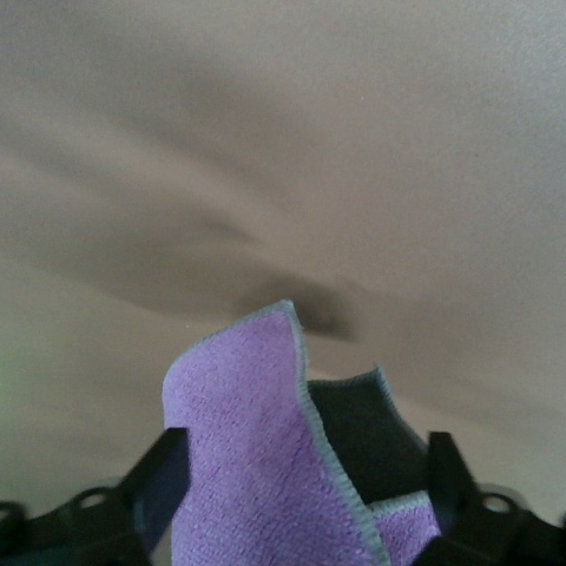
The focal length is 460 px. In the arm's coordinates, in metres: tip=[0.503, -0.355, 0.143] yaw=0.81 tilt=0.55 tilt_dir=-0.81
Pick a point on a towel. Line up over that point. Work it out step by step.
Towel: pixel (308, 468)
Where the gripper would land: (310, 433)
Offset right in the picture ~ 0.000 m
Offset up in the picture ~ -0.006 m
Picture right, in the arm's axes = (cos(yaw), sin(yaw)) = (cos(0.81), sin(0.81)) = (0.689, 0.724)
Picture up, in the arm's axes = (-sin(yaw), cos(yaw)) = (-0.724, 0.689)
Move = offset right * picture right + offset up * picture up = 0.000 * (0.689, 0.724) + (-0.006) * (-0.724, 0.689) = (0.004, -0.004) m
Goal = tip + move = (0.503, -0.355) + (0.004, -0.004) = (0.507, -0.359) m
Length of the move = sqrt(0.004**2 + (-0.004)**2) = 0.006 m
Already lined up (within 0.02 m)? 0.006 < 0.02, so yes
